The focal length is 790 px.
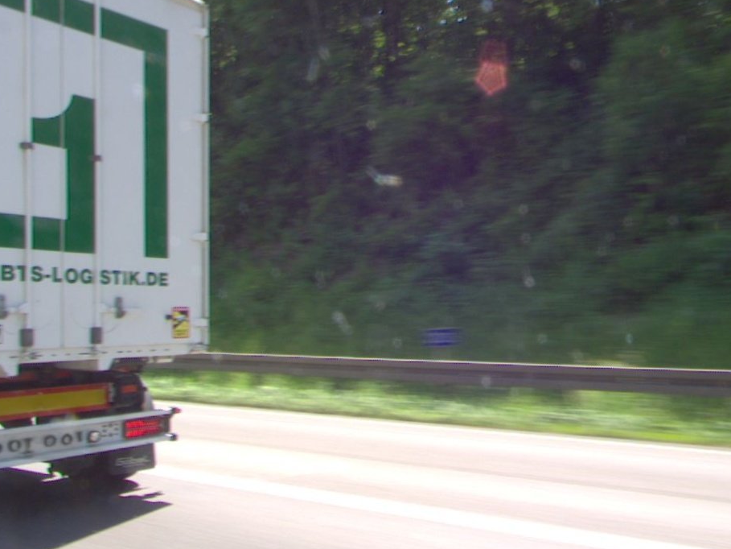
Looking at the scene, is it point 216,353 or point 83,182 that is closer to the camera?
point 83,182

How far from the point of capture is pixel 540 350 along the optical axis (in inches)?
522

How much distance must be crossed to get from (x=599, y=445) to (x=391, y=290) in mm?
9712

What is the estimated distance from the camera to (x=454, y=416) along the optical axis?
10.5 metres

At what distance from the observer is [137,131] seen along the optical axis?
5.75 metres

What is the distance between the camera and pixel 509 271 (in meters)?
16.8

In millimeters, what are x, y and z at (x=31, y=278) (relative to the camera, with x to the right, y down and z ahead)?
(-2019, 33, 5129)

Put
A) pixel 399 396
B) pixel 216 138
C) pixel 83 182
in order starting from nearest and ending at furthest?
pixel 83 182 → pixel 216 138 → pixel 399 396

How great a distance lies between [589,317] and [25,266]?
10.4 m

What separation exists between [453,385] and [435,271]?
518 cm

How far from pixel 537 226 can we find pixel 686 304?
6292 millimetres

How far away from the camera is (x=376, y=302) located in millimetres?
17406

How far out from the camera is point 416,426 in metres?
10.3

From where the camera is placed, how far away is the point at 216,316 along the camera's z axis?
621 cm

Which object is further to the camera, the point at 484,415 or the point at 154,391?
the point at 484,415

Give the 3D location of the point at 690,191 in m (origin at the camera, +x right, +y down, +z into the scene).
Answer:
(6.70, -1.67, 15.69)

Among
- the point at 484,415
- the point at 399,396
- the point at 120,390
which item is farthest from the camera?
the point at 399,396

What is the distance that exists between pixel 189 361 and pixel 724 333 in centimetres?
901

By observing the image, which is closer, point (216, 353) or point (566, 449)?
point (216, 353)

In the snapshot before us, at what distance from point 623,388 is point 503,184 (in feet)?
39.9

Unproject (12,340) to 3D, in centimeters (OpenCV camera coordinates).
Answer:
(-209, 39, 502)

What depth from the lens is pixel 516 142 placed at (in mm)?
22526

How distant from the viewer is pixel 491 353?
45.5ft
